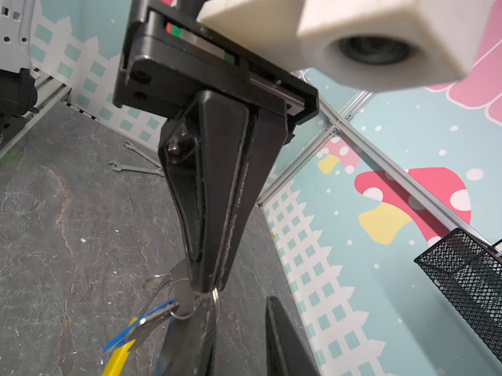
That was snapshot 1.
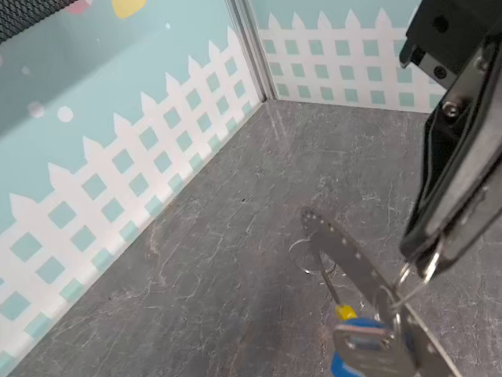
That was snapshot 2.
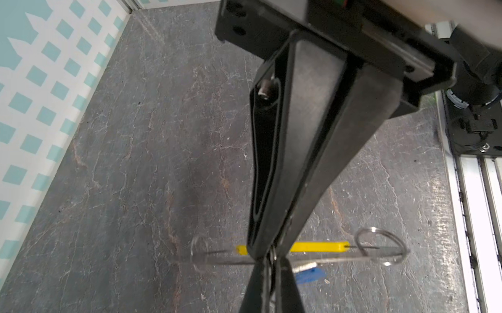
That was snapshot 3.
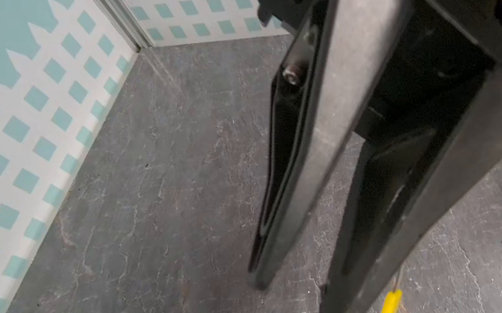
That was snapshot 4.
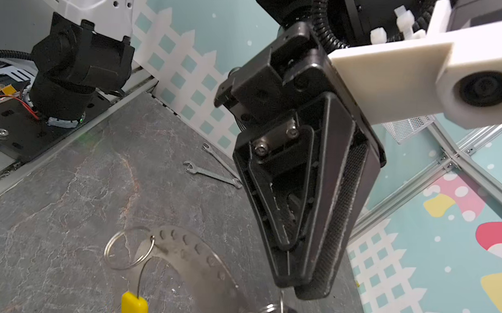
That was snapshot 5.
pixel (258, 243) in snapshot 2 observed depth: 569mm
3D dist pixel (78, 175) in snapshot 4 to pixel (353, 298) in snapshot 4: 650mm
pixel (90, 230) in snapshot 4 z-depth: 571mm
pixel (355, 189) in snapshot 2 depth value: 576mm
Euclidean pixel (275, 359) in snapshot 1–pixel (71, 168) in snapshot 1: 527mm
